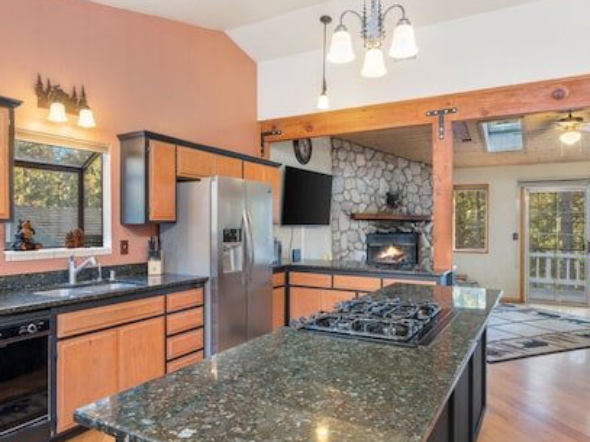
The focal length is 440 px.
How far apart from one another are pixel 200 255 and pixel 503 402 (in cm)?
262

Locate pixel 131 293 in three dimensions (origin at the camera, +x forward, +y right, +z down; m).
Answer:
(2.96, -1.12, 0.50)

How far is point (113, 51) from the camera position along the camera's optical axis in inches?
143

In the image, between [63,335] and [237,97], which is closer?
[63,335]

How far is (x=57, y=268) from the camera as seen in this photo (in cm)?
318

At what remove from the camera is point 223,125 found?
487 centimetres

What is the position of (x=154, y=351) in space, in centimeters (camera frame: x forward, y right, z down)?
(316, -103, 95)

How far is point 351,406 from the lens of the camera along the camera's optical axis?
1097 millimetres

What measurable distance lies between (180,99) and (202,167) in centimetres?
77

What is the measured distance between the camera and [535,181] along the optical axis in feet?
25.8

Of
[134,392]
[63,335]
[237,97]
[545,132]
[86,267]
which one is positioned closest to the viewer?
[134,392]

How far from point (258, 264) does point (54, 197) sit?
6.03 ft

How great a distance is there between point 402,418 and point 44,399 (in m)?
2.26

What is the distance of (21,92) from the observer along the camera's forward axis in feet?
9.71

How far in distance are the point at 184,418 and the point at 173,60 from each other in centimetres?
389

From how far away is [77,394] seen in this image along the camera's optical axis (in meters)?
2.61

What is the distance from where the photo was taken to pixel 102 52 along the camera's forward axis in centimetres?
354

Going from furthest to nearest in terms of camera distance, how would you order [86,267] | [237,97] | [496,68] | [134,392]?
[237,97]
[496,68]
[86,267]
[134,392]

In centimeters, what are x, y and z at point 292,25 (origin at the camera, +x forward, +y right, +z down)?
(461, -4, -201)

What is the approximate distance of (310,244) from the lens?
5.99 meters

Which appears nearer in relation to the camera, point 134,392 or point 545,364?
point 134,392

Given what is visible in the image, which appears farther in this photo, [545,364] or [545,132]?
[545,132]

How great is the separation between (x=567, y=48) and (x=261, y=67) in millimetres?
3119
